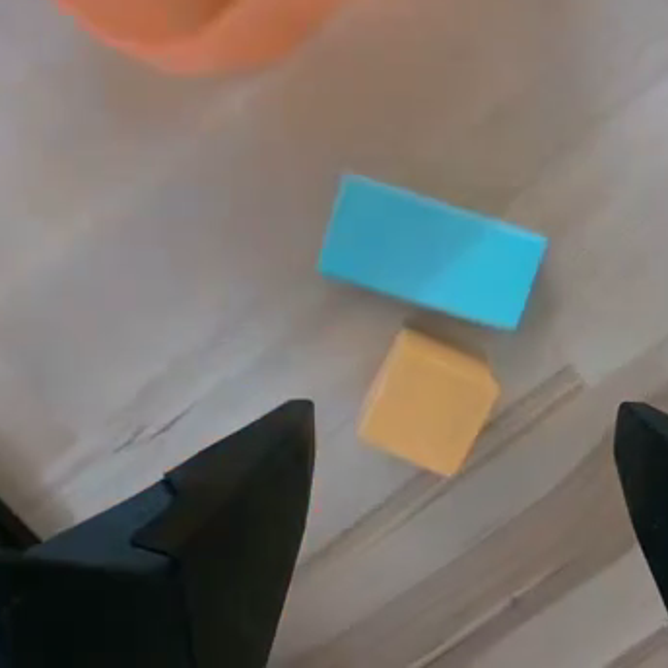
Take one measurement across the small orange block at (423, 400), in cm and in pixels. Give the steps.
True span ≈ 3.3 cm
Endpoints: (375, 378), (482, 427)
Span in the image = sqrt((482 - 375)^2 + (427 - 378)^2) = 118 px
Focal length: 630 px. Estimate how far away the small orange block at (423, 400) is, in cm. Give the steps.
Depth = focal length * true span / span in the image = 630 * 3.3 / 118 = 17.6 cm
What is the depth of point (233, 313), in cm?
19.0
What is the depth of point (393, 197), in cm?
17.1
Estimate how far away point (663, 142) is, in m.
0.183
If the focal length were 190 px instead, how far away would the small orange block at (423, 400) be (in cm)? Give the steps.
Depth = focal length * true span / span in the image = 190 * 3.3 / 118 = 5.3 cm
